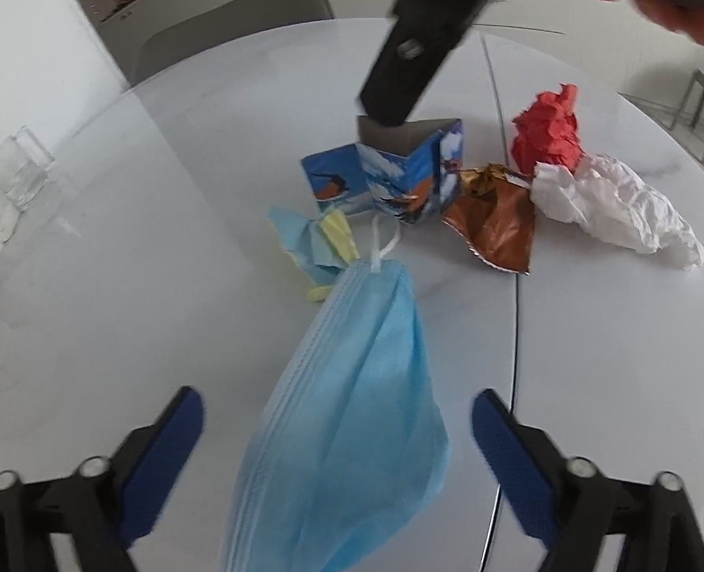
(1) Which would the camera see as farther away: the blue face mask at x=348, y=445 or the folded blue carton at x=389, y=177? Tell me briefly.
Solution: The farther one is the folded blue carton.
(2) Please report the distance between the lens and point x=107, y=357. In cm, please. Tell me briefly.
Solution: I'd say 20.0 cm.
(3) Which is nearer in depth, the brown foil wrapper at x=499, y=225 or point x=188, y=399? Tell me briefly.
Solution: Point x=188, y=399 is in front.
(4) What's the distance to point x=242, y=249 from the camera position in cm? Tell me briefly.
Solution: Looks like 22.0 cm.
